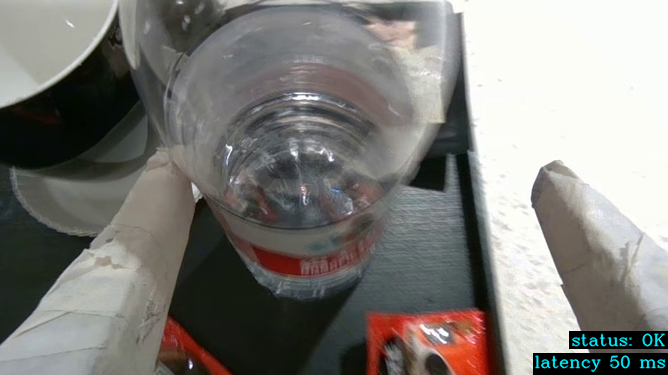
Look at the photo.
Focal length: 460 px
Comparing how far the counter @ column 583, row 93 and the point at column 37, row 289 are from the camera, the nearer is the point at column 37, row 289.
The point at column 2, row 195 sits 22.8 cm from the camera.
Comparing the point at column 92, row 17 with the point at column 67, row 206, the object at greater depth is the point at column 67, row 206.
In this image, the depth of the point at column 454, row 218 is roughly 23.1 cm.
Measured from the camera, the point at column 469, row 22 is 27.6 cm away.
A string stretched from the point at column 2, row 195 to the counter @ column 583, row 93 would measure 31.2 cm.
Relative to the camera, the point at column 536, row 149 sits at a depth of 24.8 cm.
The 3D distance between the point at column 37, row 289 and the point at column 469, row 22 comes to 27.1 cm.
